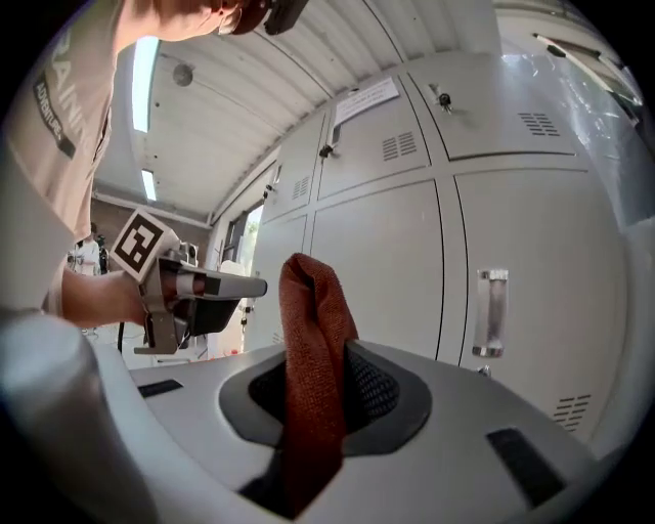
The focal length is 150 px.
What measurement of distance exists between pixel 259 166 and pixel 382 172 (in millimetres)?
2234

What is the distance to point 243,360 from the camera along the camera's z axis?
6.6cm

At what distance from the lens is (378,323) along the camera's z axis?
22.6 centimetres

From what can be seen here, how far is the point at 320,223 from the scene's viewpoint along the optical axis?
13.76 inches

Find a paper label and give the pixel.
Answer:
(367, 99)

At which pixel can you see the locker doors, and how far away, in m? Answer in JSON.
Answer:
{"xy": [379, 267], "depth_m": 0.244}

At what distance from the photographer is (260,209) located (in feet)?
8.74

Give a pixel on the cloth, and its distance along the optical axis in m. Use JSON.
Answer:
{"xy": [312, 349], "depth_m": 0.079}

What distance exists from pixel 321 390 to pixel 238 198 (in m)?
3.28

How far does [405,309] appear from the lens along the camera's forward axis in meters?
0.20

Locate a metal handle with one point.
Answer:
(491, 312)

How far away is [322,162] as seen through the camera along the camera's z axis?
15.50 inches

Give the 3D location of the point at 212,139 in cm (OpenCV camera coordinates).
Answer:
(-160.1, -168.2, 148.8)

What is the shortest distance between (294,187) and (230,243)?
3705mm

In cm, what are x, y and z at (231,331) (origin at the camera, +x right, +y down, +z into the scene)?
(-99.3, 71.1, 135.5)

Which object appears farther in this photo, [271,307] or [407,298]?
[271,307]

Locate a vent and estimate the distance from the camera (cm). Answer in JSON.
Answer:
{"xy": [399, 146], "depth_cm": 25.0}

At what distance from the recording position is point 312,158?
1.416 ft

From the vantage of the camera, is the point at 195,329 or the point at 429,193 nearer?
the point at 195,329

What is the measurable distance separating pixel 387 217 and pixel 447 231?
99 mm

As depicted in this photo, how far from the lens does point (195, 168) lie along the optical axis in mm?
1979
